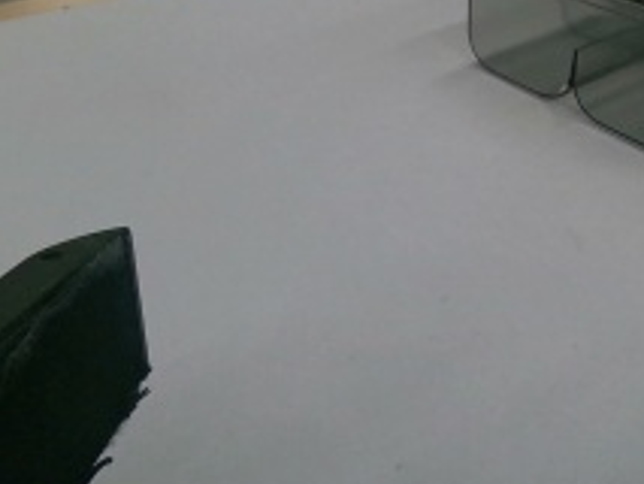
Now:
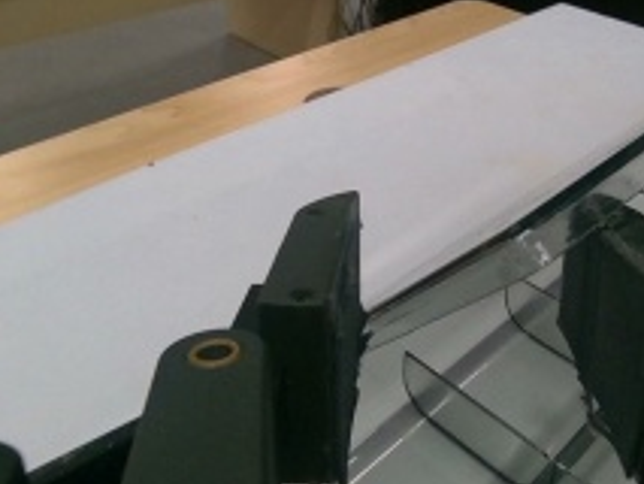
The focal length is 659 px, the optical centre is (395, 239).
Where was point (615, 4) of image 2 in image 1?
out of view
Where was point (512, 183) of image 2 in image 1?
out of view
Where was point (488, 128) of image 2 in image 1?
out of view
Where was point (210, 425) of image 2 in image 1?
on the gripper
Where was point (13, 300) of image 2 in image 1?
out of view
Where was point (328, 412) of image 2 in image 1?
on the gripper
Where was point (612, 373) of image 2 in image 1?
on the gripper
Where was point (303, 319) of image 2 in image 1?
on the gripper
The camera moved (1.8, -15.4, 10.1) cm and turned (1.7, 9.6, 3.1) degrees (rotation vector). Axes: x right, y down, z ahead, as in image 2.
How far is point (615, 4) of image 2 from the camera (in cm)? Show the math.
In image 1: out of view, so can't triangulate
Depth ≈ 108.5 cm
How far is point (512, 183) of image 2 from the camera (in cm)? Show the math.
In image 1: out of view, so can't triangulate
Depth ≈ 35.0 cm
